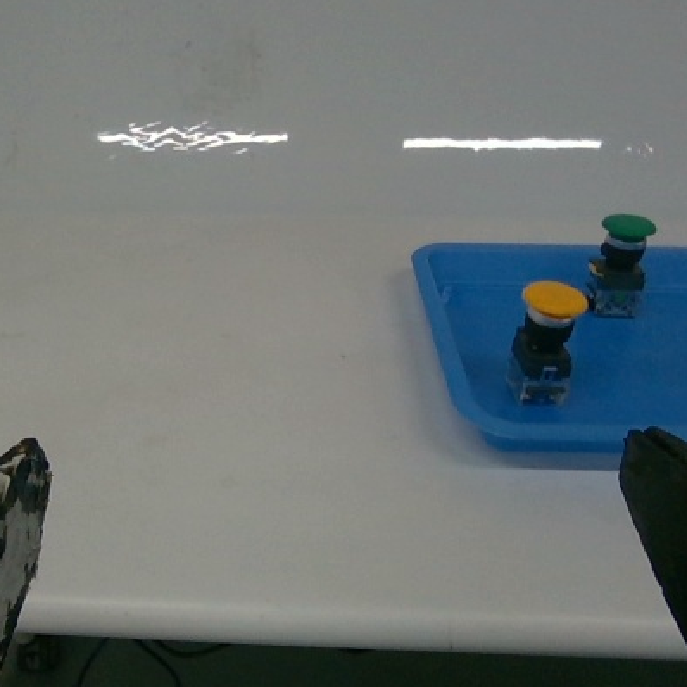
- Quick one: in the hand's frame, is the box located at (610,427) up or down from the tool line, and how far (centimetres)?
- Down 19.5cm
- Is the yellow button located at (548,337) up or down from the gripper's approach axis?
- Down
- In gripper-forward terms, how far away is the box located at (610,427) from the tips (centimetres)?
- About 23.1cm
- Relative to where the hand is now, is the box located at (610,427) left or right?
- Right
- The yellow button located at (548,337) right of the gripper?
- Yes
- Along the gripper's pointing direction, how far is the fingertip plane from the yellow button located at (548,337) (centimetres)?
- About 28.7cm
